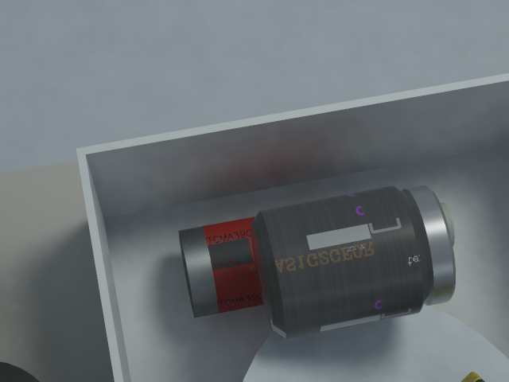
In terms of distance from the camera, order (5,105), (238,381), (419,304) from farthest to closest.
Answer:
(5,105), (238,381), (419,304)

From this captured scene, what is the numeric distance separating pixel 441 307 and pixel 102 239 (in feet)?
0.756

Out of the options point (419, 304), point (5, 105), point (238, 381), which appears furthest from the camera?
point (5, 105)

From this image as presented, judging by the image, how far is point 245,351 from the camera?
696 mm

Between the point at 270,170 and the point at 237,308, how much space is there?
9.3 cm

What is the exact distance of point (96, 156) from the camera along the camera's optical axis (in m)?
0.619

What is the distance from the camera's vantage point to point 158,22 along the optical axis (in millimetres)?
1822

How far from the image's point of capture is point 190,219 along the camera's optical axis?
72.5 cm

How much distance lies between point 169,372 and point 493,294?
0.221m

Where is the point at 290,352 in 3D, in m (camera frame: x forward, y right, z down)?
(0.620, 0.021, 0.093)

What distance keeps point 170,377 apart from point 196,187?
12.4 cm

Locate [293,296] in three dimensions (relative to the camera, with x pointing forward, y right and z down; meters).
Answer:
(0.569, 0.021, 0.056)

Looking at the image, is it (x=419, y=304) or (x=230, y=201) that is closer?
(x=419, y=304)

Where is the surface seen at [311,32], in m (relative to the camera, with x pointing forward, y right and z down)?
(1.828, 0.097, -0.270)

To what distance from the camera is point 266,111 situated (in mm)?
1775

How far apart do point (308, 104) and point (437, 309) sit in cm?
112.3

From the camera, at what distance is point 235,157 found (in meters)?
0.667

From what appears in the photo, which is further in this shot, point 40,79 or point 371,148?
point 40,79

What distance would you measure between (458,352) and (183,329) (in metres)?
0.177

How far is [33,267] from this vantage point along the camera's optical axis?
0.712 meters

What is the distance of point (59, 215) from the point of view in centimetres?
72.5

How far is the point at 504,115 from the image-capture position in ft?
2.284

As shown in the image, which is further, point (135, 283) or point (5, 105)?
point (5, 105)
